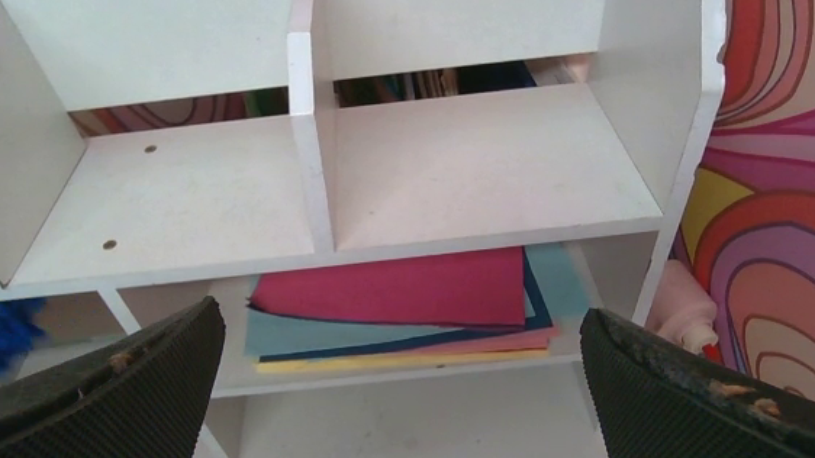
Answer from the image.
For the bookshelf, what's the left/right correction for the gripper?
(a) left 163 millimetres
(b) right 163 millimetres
a

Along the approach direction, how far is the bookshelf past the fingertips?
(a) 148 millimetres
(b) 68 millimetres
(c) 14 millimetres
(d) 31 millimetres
a

